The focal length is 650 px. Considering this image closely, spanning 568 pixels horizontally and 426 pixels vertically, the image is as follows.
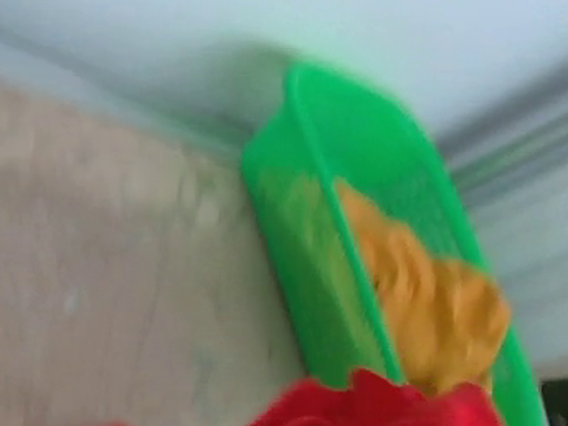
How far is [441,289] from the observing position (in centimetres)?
62.0

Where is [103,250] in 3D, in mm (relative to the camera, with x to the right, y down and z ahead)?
(-123, 25, 426)

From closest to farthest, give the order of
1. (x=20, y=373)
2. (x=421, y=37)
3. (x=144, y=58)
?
(x=20, y=373) < (x=144, y=58) < (x=421, y=37)

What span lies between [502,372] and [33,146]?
0.490m

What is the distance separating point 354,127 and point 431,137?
0.206 meters

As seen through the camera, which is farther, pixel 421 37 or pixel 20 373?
pixel 421 37

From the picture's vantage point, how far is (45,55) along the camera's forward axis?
0.482 metres

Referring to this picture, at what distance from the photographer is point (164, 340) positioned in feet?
1.415

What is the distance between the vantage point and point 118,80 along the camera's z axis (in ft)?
1.869

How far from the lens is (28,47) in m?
0.470

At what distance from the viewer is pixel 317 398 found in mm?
147

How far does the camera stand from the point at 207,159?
1.873 feet

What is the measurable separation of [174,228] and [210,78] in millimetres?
201

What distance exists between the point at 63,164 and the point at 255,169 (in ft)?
0.616

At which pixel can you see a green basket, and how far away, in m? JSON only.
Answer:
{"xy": [322, 243], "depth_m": 0.513}

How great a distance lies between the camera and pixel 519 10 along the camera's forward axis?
0.675m

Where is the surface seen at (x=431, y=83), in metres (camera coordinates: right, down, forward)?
(0.160, -0.140, 0.750)

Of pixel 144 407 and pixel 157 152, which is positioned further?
pixel 157 152
